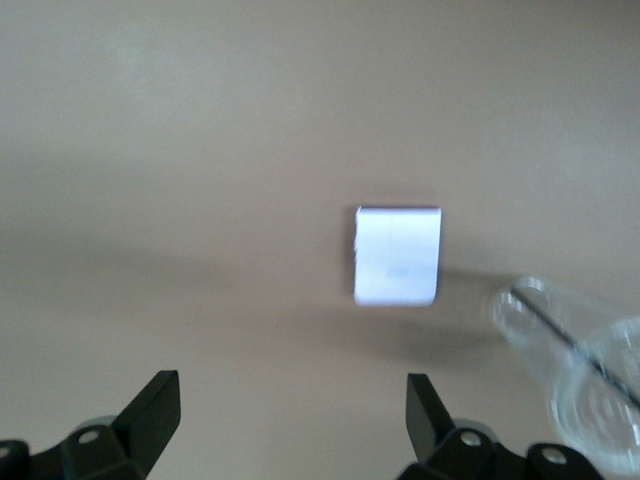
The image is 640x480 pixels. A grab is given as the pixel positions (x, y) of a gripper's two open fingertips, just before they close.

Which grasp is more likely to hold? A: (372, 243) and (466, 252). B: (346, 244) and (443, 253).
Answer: B

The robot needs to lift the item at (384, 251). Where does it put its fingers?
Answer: [[346, 253], [445, 253]]

